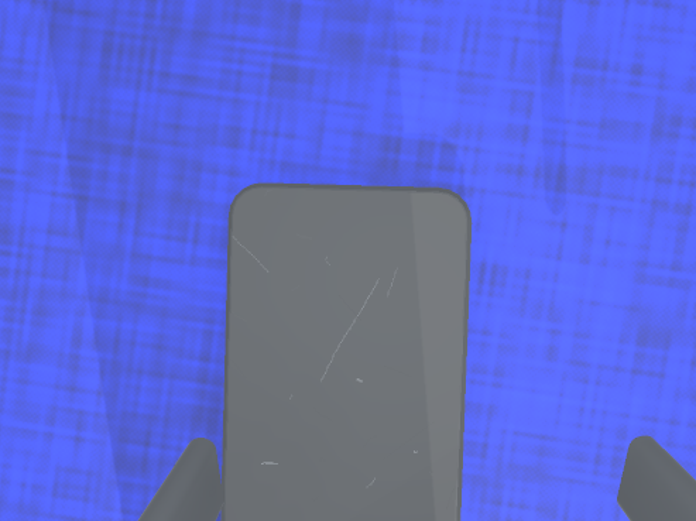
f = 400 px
The phone near (343, 405) sits 109 millimetres from the camera.
The depth of point (278, 156) is 124 millimetres.
The Euclidean distance from point (504, 130) to the phone near (343, 405) measures 92 millimetres.
The distance from point (407, 253) to point (626, 380) is 75 millimetres.
The camera is separated from point (504, 130) by 117 millimetres.
